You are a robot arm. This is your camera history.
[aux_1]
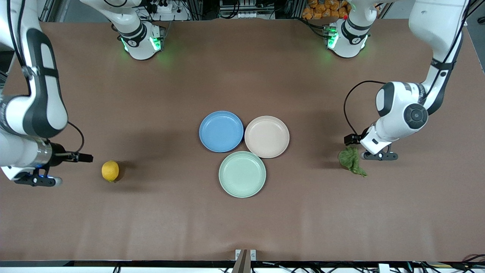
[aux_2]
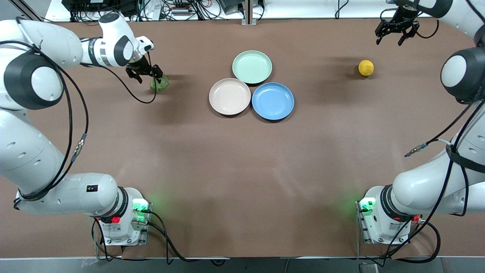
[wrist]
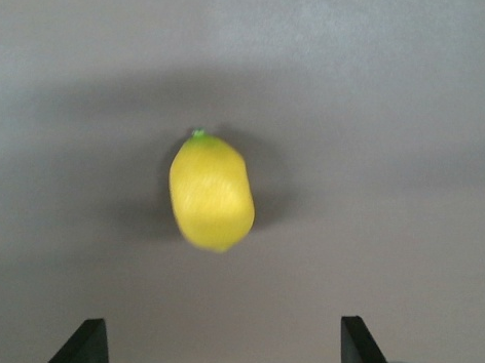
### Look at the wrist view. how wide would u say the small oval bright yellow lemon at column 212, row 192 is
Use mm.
62 millimetres

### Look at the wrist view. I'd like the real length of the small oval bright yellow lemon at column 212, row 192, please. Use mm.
98 millimetres

